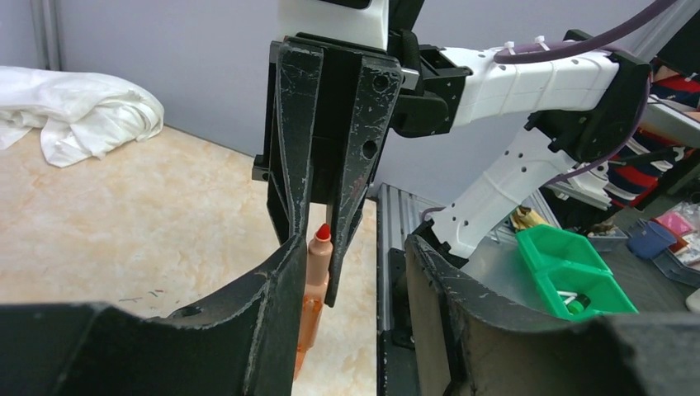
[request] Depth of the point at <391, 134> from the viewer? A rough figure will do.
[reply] It's 79 cm away.
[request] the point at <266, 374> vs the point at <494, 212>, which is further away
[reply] the point at <494, 212>
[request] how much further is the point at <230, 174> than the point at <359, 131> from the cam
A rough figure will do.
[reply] Roughly 49 cm.
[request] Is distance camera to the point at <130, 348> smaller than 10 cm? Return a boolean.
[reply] True
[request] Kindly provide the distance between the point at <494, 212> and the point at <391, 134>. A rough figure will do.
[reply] They're about 37 cm apart.
